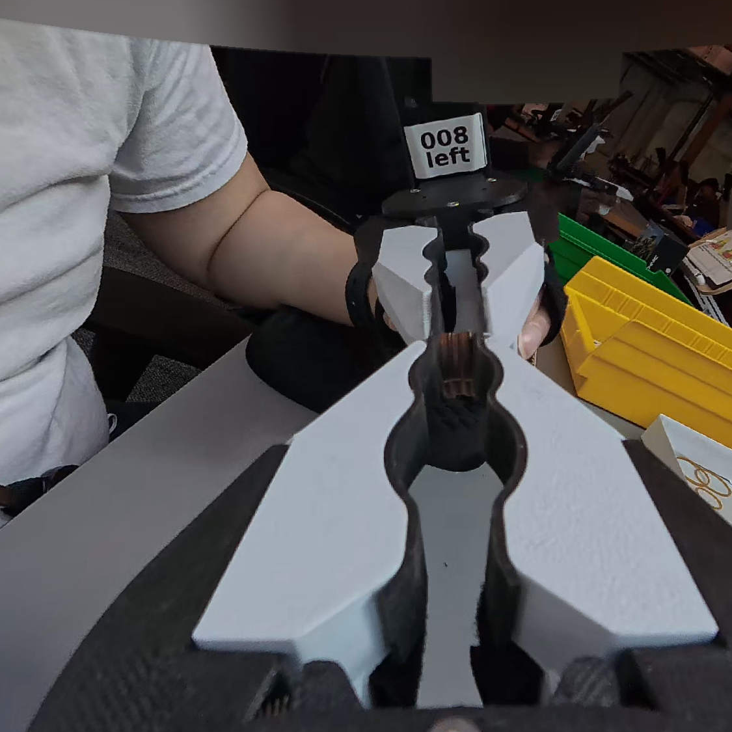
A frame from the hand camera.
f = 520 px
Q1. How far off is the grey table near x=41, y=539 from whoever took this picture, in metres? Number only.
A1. 0.23

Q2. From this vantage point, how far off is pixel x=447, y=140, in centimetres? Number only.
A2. 27

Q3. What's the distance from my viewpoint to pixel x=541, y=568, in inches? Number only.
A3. 3

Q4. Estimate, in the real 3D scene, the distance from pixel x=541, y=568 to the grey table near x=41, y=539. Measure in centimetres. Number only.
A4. 22

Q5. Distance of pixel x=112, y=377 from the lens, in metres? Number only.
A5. 0.58

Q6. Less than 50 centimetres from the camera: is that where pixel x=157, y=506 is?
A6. yes

